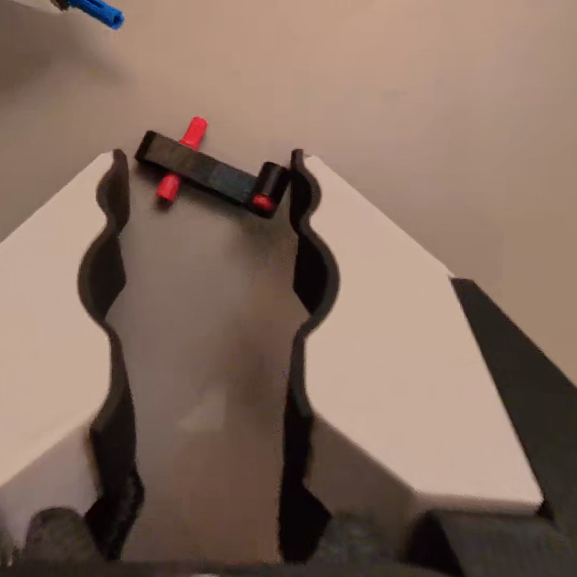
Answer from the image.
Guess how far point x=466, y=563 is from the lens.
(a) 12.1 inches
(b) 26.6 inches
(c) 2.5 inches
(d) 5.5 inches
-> c
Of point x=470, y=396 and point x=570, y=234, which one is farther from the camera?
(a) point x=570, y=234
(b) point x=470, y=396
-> a
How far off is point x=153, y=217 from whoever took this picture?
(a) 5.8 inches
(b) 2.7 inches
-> a
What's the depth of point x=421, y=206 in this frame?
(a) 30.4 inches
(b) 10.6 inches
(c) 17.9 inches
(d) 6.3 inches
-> d
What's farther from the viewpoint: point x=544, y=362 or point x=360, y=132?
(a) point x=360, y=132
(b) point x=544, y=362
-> a
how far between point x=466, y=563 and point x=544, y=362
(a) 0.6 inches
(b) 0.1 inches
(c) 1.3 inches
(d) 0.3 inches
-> c
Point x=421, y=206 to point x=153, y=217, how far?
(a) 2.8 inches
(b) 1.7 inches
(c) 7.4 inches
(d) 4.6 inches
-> a
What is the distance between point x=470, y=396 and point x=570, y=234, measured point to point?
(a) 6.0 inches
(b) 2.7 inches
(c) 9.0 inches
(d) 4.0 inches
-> d
